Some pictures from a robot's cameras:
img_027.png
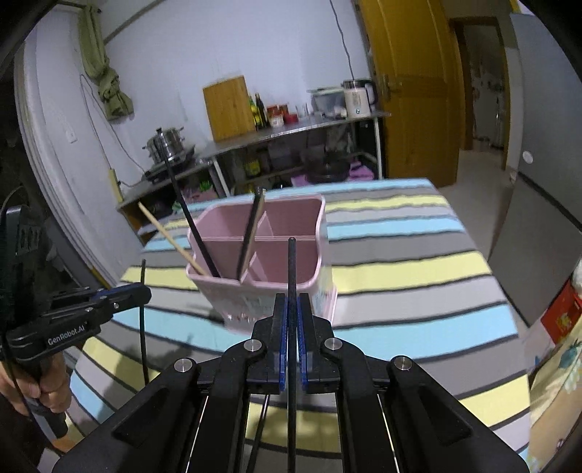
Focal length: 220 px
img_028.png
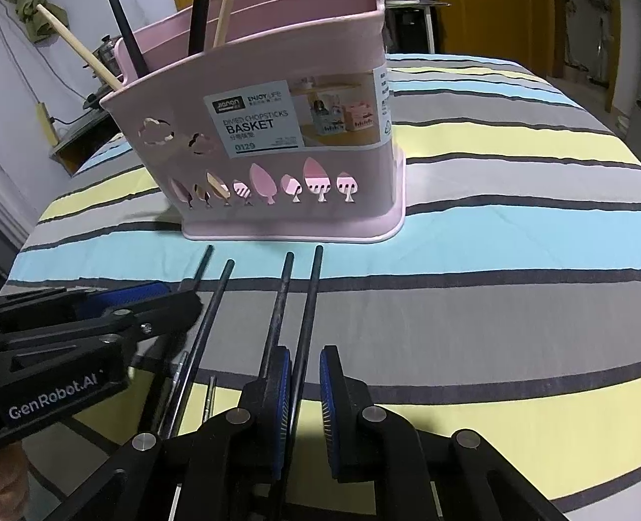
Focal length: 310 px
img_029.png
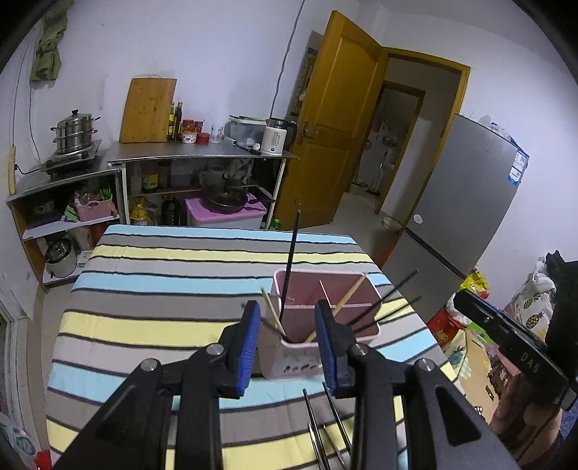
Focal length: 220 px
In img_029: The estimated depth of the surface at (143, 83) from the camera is 91.9 cm.
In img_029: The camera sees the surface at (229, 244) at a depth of 53.5 cm.
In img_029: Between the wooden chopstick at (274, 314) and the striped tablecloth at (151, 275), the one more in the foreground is the wooden chopstick.
